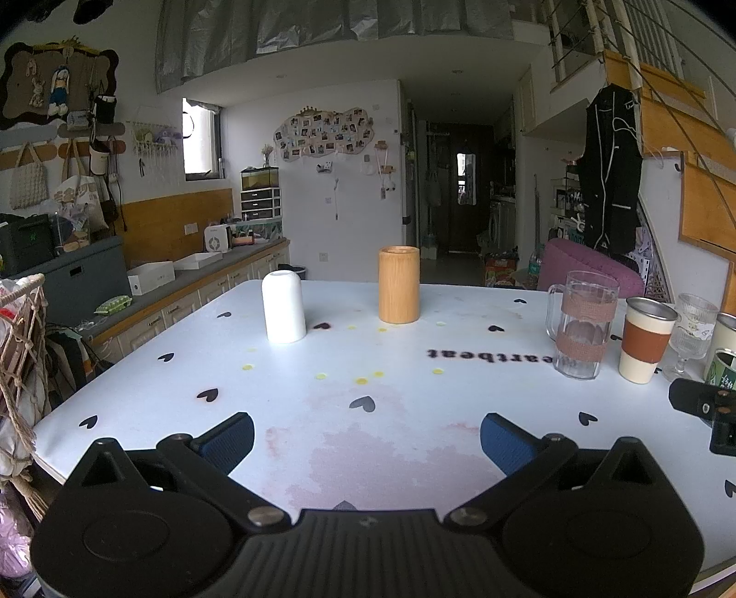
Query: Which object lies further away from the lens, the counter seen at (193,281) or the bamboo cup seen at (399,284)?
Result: The counter.
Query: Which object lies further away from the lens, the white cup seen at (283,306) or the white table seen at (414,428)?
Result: The white cup.
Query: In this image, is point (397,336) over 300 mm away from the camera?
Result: Yes.
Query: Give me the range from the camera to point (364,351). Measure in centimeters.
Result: 46.6 cm.
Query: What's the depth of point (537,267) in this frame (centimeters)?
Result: 225.0 cm.
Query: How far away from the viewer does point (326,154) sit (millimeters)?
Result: 2633 mm.
